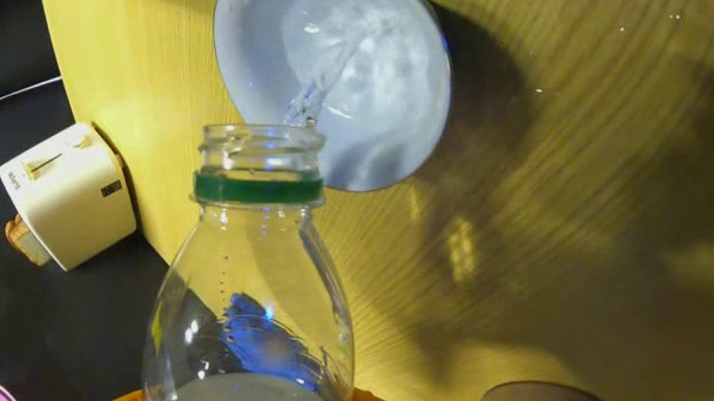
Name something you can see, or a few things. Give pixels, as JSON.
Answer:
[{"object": "clear water bottle", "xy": [248, 341]}, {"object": "open teacup", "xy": [331, 62]}]

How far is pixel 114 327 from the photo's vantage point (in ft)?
1.358

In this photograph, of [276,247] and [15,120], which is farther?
[15,120]

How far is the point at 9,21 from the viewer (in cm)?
41.1

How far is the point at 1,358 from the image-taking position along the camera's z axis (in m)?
0.275

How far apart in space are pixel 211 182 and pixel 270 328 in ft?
0.125

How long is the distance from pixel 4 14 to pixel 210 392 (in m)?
0.856

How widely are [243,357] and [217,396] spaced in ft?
0.045

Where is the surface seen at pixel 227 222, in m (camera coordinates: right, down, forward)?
(-0.028, 0.005, 0.077)

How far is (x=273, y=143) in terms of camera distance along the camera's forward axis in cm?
7.7

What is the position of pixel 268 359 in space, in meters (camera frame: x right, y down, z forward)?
(-0.018, 0.039, 0.074)

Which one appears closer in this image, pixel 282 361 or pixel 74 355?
pixel 282 361

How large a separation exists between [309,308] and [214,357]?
2.4 centimetres

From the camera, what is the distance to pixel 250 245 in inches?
3.03

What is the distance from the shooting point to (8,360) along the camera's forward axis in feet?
0.922

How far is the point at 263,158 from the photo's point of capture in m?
0.076

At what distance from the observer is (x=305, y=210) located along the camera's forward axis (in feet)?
0.277
